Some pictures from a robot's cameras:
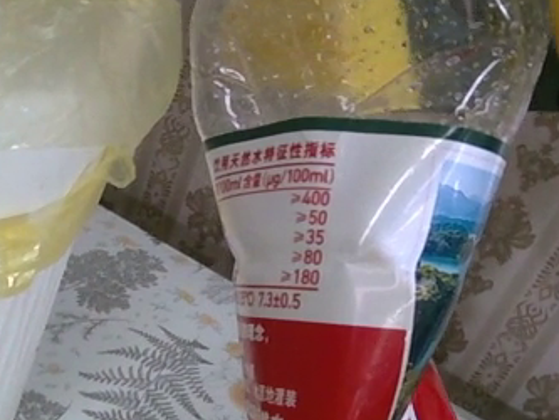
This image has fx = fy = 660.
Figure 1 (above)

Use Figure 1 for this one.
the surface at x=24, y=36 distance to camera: 22.0 centimetres.
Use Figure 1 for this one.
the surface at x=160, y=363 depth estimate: 53.3 centimetres.
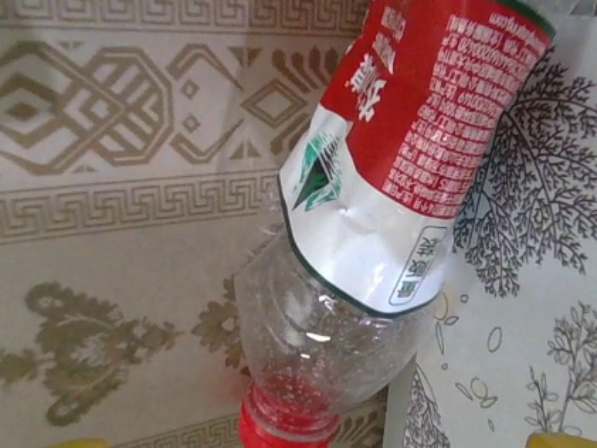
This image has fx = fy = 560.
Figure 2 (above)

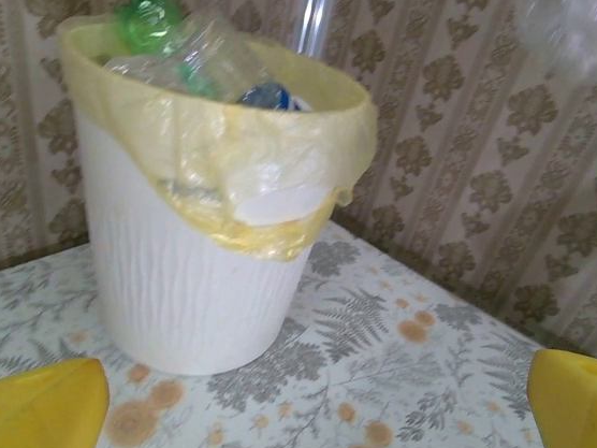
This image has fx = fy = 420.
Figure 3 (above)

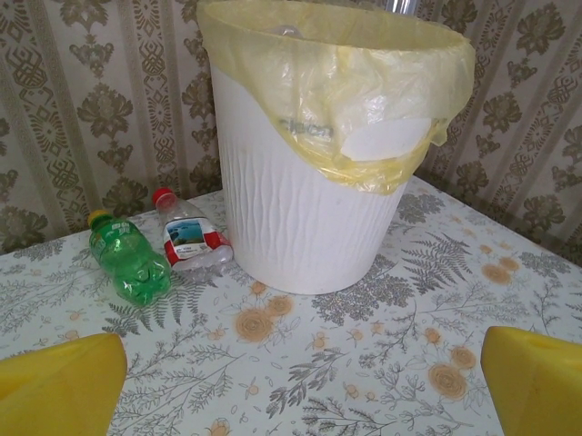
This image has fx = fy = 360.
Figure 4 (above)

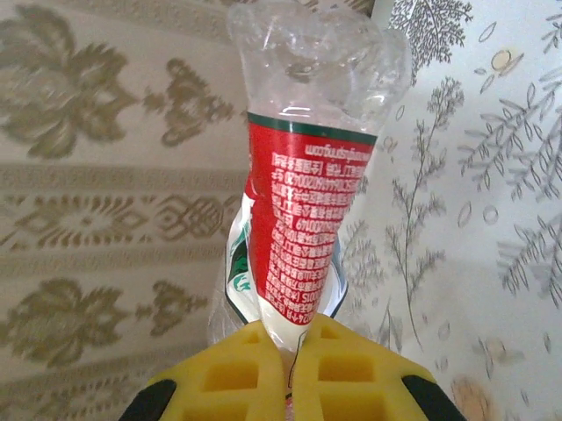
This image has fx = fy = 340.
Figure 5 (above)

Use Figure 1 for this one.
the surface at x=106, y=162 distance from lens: 30.9 centimetres.
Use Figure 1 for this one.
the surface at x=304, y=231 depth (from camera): 7.9 centimetres.
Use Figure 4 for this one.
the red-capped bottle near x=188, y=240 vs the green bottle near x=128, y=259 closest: The green bottle.
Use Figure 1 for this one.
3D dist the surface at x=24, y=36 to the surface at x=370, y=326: 18.5 centimetres.
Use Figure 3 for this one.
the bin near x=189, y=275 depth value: 35.5 centimetres.
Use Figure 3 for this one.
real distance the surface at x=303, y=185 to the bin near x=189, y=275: 13.6 centimetres.
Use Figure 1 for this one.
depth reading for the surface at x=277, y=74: 8.5 centimetres.
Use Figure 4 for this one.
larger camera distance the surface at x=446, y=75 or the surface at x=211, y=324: The surface at x=211, y=324.
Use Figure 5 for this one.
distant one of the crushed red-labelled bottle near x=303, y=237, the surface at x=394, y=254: The surface at x=394, y=254.
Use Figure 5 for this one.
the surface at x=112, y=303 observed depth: 22.2 centimetres.
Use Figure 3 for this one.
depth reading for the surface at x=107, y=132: 29.9 centimetres.
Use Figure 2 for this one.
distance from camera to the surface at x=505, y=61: 9.3 centimetres.
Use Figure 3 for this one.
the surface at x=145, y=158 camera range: 28.9 centimetres.
